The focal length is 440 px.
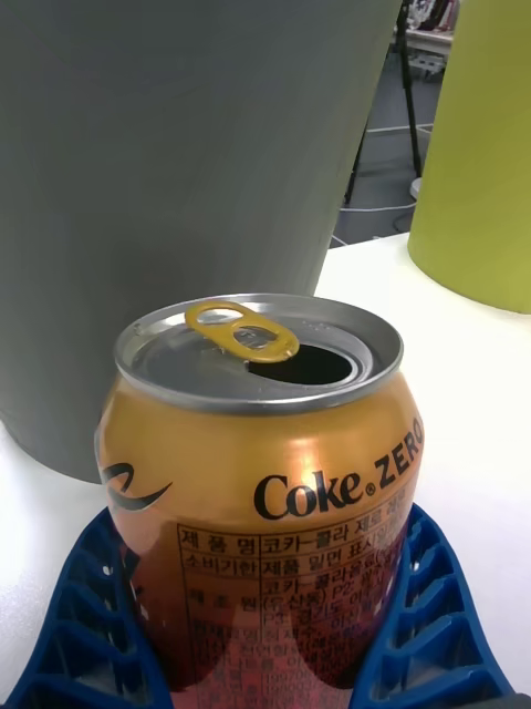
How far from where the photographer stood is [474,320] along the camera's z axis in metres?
0.332

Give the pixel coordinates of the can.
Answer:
[260,486]

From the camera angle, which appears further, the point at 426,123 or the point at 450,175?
the point at 426,123

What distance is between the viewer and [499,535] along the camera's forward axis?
0.657 ft

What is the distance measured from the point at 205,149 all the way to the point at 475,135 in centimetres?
25.8

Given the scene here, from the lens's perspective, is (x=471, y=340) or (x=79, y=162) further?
(x=471, y=340)

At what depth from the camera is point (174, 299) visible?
13.5 centimetres

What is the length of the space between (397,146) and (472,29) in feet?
11.132

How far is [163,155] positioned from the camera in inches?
4.05

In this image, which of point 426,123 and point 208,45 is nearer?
point 208,45

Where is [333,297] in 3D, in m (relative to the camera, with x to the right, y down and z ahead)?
(0.055, -0.047, 0.341)

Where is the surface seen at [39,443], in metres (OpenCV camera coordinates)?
(-0.101, 0.039, 0.195)

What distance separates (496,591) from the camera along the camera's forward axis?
0.595 feet

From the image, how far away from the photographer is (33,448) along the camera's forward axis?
0.200m

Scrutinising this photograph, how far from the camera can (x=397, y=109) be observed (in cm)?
348.4

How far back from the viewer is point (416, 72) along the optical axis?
353.9 cm

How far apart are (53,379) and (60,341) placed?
0.071 feet

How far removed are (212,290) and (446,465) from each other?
163mm
